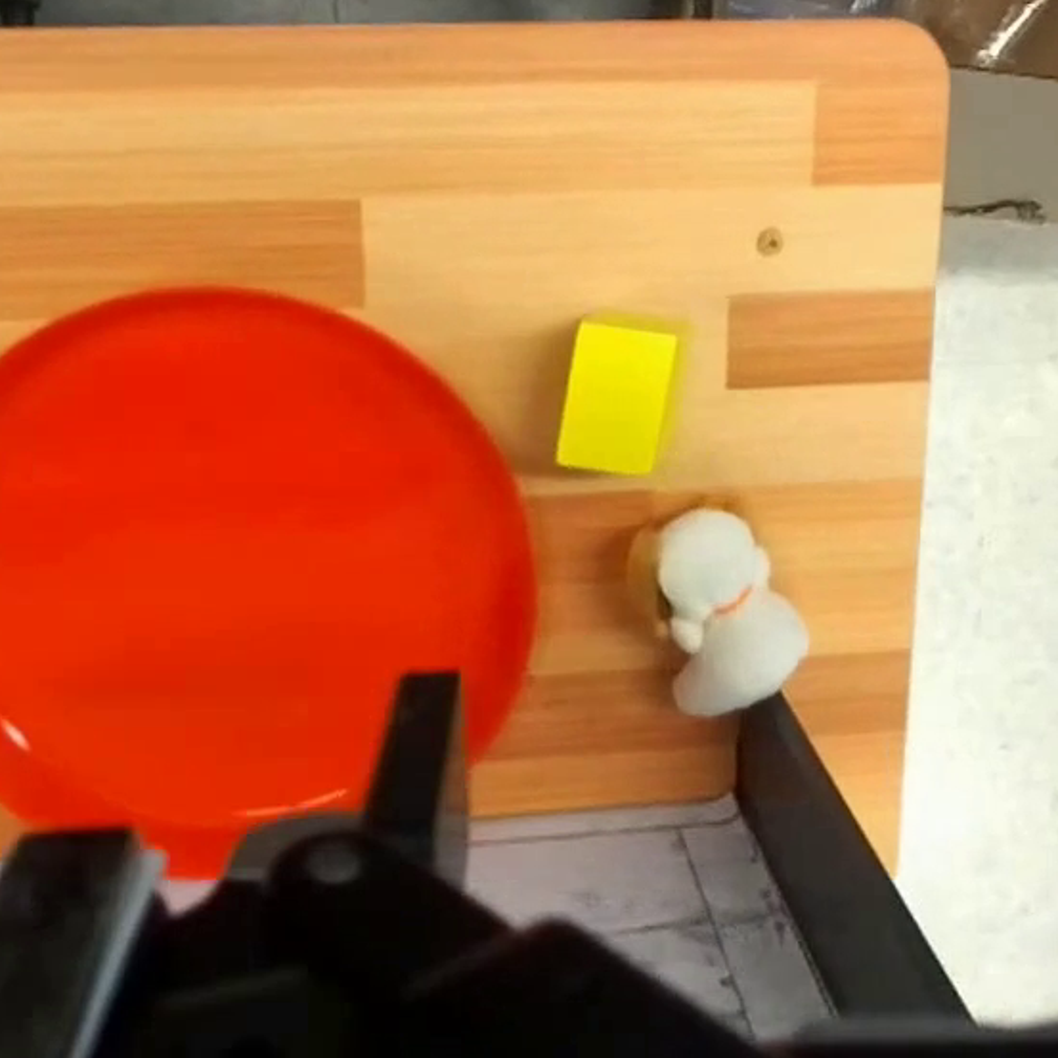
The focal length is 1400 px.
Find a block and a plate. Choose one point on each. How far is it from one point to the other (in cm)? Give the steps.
Block: at (620, 398), depth ≈ 40.1 cm
Plate: at (215, 538), depth ≈ 41.9 cm
Difference across the image ≈ 12.7 cm
Depth difference = 41.9 − 40.1 = 1.8 cm
Total distance = √(difference across the image² + depth difference²) = √(12.7² + 1.8²) = 12.8 cm
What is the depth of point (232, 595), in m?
0.425
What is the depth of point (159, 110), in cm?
38.2
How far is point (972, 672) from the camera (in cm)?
106.7
